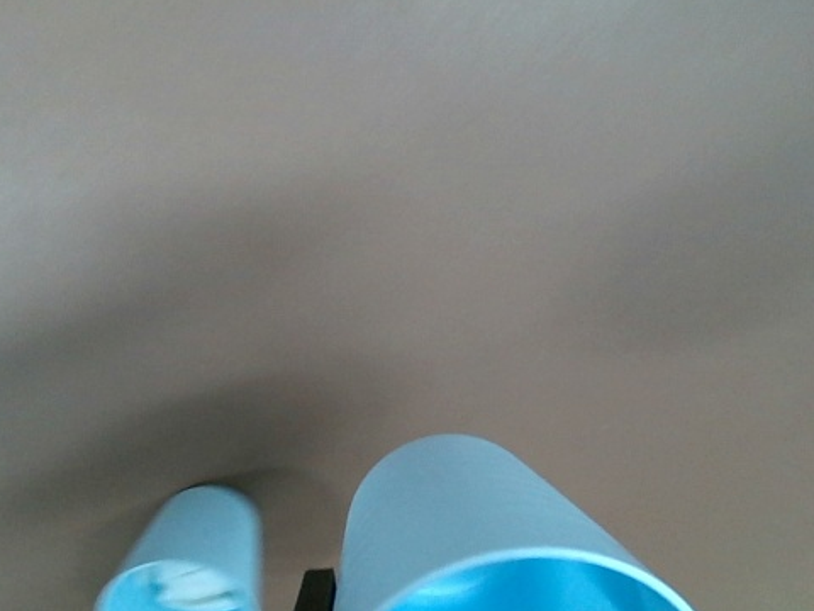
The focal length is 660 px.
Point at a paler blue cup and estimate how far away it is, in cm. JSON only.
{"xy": [468, 559], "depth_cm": 11.4}
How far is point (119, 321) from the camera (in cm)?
35.5
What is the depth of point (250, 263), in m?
0.347
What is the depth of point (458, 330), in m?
0.365
